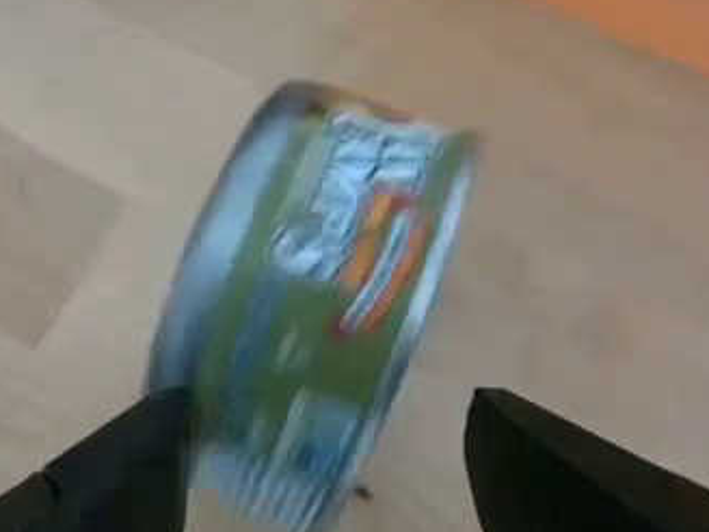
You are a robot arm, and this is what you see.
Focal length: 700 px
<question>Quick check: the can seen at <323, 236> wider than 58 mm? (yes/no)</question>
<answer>no</answer>
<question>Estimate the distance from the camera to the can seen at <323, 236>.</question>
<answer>It's 100 mm away.</answer>
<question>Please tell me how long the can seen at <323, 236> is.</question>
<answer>Roughly 67 mm at its longest.</answer>
